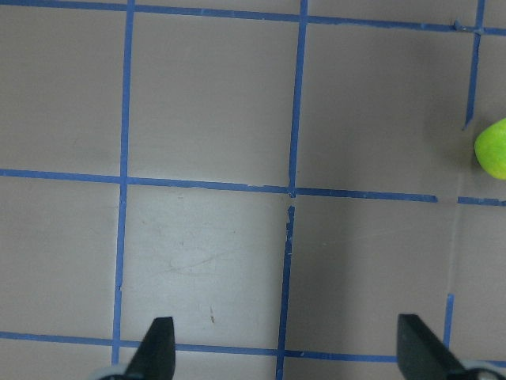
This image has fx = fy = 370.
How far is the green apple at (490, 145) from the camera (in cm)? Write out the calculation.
True size ≈ 6.3 cm
Edge pixels: (490, 126), (490, 174)
Size in pixels = 174 − 126 = 48 px
Distance from the camera = focal length × true size / size in pixels = 370 × 6.3 / 48 = 48.6 cm
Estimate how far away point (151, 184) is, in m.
0.520
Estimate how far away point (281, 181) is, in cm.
51.9
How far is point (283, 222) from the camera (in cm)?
52.3
